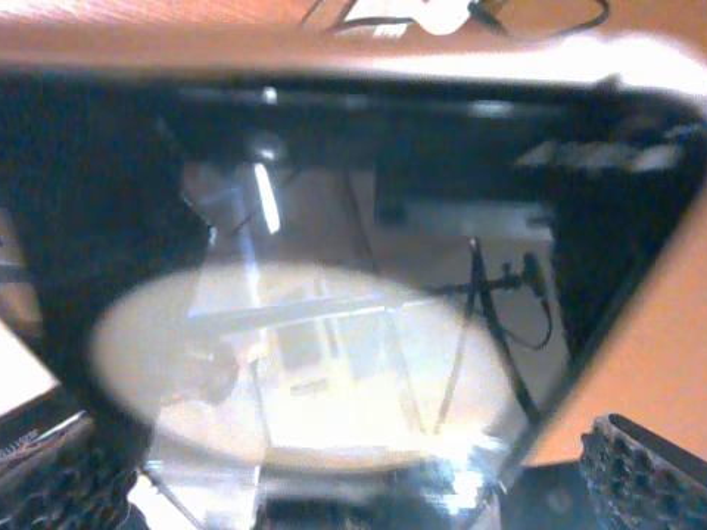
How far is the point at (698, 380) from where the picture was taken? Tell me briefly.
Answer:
In camera coordinates, the point at (698, 380) has a depth of 26 inches.
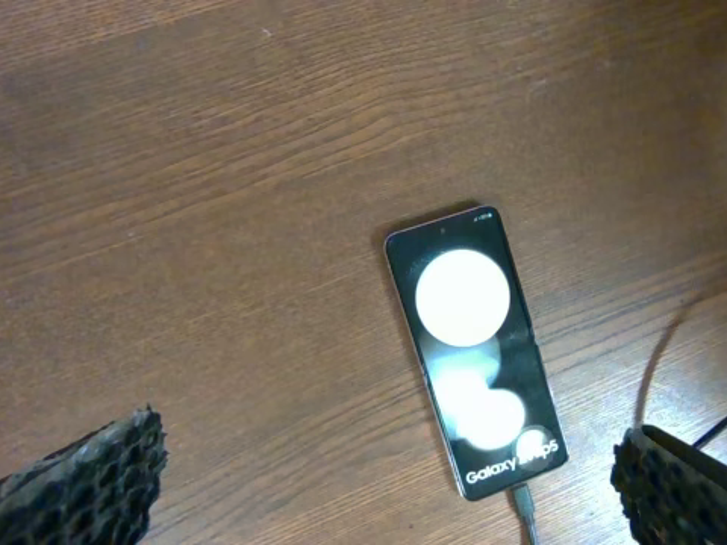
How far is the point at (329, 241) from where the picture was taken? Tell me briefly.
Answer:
In camera coordinates, the point at (329, 241) has a depth of 11 inches.
